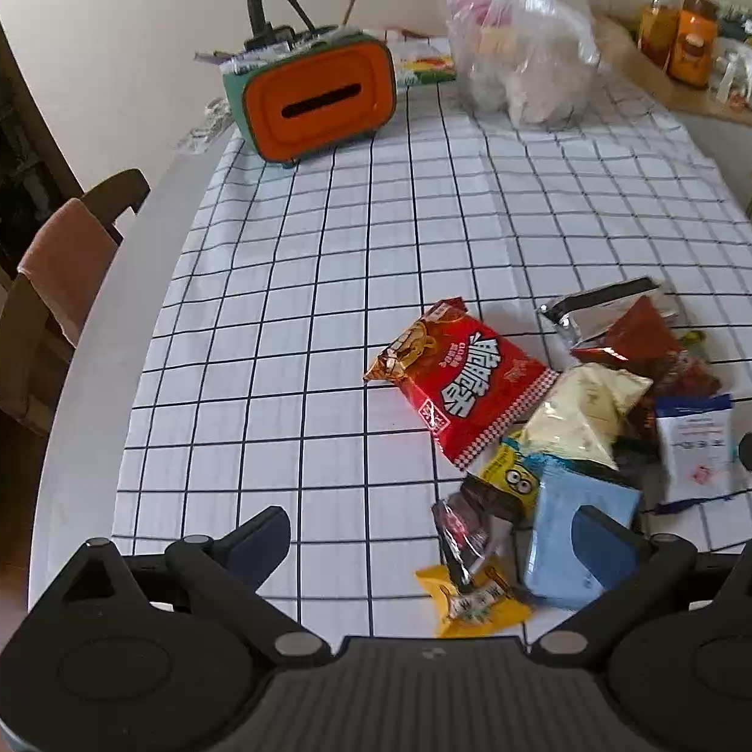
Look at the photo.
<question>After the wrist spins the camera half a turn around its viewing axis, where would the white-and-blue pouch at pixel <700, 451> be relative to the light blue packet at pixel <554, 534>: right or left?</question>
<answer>left</answer>
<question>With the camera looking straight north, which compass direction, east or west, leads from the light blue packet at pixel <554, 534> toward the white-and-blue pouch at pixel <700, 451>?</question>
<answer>east</answer>
